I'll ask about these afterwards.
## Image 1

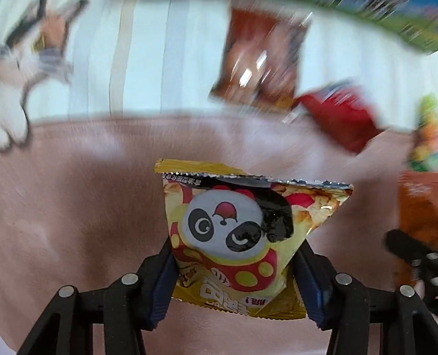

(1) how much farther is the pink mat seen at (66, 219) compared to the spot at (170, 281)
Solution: 67 mm
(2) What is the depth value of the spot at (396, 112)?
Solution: 154 mm
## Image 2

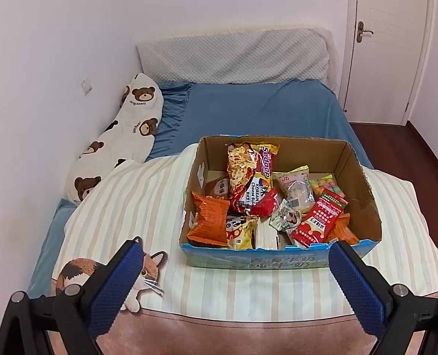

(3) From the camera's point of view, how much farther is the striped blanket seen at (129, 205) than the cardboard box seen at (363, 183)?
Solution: 84 mm
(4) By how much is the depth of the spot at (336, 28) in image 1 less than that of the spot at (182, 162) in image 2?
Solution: 389 mm
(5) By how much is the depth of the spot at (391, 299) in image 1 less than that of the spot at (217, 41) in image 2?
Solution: 1226 mm
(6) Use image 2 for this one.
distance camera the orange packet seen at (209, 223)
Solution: 345 mm
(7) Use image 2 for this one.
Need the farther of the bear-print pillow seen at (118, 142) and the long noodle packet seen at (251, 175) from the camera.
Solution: the bear-print pillow
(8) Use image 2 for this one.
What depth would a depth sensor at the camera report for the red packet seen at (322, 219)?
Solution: 383 mm
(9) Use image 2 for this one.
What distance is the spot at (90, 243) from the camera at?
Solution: 414 mm
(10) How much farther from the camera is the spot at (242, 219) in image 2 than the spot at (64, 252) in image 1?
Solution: 228 mm
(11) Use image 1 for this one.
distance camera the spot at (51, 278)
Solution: 159 mm
